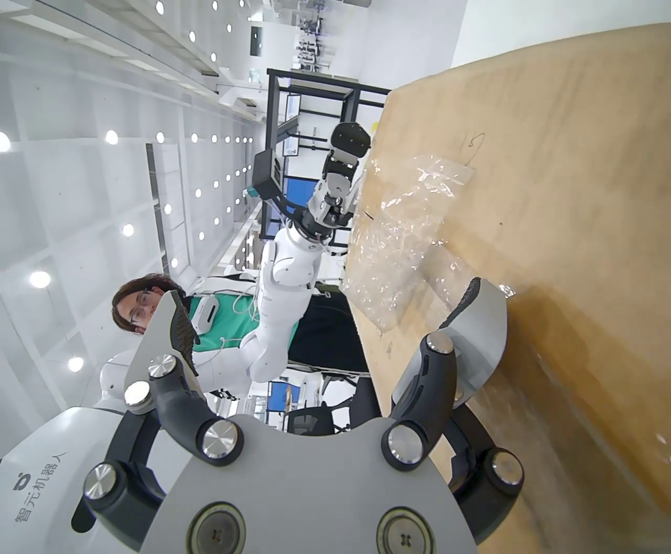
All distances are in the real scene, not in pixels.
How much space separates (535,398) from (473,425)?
30mm

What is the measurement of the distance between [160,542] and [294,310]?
487mm

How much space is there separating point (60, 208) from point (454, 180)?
14.339 ft

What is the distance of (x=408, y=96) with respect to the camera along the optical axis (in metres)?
0.208

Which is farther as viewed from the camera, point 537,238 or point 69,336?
point 69,336

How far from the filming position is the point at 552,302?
85mm

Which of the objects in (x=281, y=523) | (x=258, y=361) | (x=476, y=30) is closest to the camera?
(x=281, y=523)

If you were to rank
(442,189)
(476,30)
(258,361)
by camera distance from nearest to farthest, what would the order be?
(442,189) < (476,30) < (258,361)

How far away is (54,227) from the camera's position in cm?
291.9

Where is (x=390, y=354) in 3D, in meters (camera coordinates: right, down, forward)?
(0.057, 0.069, 0.208)

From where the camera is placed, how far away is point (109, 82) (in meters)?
3.220

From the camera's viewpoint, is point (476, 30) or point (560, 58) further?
point (476, 30)

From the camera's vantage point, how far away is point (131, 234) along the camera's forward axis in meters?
4.024

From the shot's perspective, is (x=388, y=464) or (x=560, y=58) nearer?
(x=388, y=464)

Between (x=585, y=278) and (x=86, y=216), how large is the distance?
4.621 meters

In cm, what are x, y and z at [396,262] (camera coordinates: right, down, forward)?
(6.0, -0.8, 20.2)

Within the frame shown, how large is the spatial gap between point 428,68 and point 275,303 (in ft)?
7.531

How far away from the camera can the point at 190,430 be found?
62 mm

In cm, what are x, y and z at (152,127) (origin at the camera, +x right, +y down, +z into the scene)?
(-279.5, -242.3, 406.4)

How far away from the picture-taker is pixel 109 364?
0.467 metres

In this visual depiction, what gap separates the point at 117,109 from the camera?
3.424 metres

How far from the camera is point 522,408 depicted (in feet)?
0.303

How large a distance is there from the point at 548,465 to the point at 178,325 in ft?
0.481
